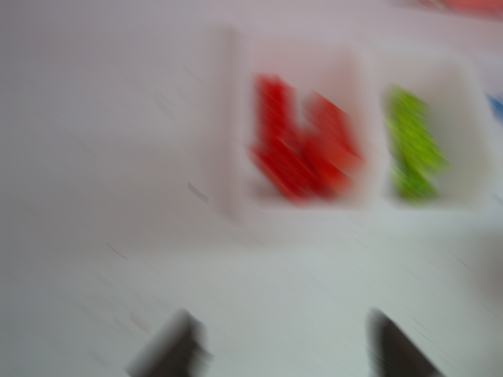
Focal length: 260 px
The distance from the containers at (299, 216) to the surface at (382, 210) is 3 inches.
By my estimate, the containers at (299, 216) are 9 inches from the camera.
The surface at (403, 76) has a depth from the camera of 11 inches.
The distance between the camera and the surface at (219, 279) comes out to 10 inches.
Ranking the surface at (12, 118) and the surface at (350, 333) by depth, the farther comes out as the surface at (12, 118).
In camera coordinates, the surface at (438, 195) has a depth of 11 inches.
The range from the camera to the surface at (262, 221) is 9 inches.
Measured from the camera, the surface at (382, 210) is 9 inches away.
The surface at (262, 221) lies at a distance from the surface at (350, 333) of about 5 inches.
